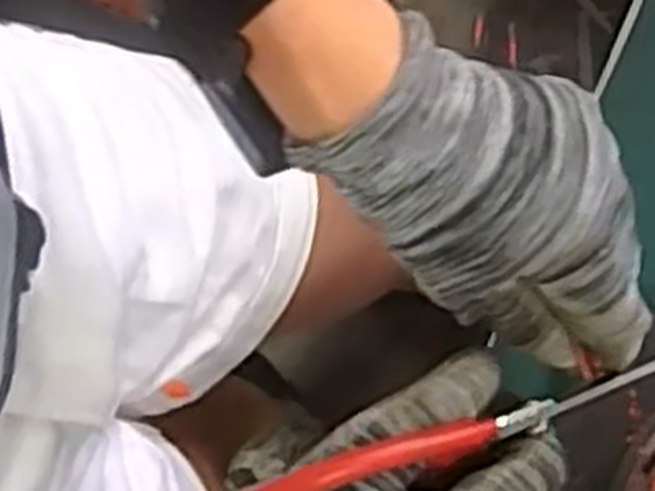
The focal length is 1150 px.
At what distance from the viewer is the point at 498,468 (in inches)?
14.82

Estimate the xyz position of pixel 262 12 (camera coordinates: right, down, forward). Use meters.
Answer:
(-0.017, -0.064, 0.324)

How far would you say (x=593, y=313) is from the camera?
13.75 inches

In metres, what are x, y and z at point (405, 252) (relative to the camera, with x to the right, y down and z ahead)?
(0.024, 0.002, 0.348)

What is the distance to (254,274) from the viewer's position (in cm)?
62.4

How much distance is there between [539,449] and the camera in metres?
0.381

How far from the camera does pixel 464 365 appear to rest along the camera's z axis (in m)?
0.376

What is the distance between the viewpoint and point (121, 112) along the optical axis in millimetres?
550

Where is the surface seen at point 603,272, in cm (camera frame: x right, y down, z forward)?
(8.2, 0.9, 33.9)

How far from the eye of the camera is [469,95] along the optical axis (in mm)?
339

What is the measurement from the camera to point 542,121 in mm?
347

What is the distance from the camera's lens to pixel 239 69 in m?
0.341
